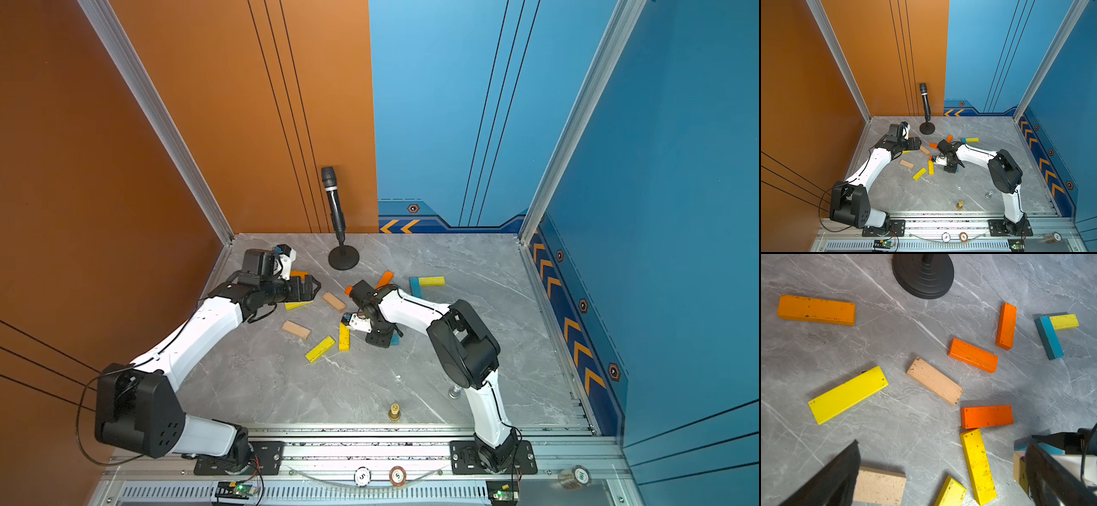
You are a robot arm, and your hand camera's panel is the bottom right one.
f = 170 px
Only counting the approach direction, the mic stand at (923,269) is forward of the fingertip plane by 26.6 centimeters.
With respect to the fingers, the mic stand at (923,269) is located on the left.
